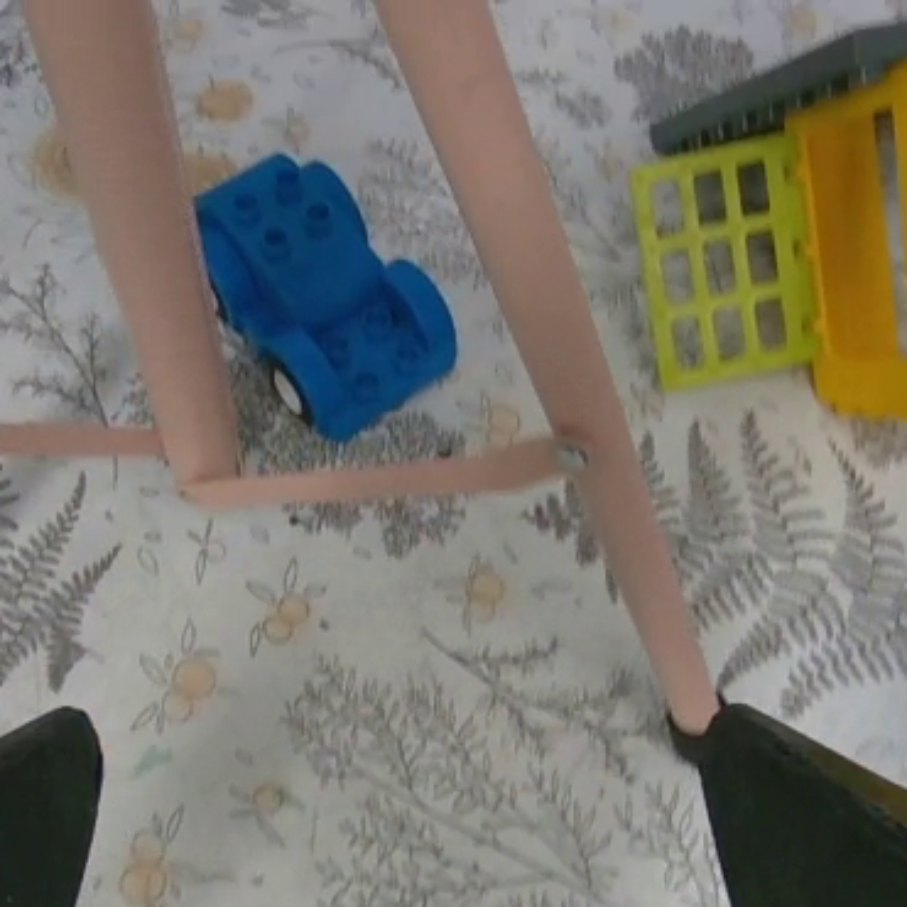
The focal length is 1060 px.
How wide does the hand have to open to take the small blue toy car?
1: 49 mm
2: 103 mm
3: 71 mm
1: 49 mm
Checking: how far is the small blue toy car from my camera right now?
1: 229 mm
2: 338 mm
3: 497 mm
2: 338 mm
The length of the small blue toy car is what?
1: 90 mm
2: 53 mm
1: 90 mm
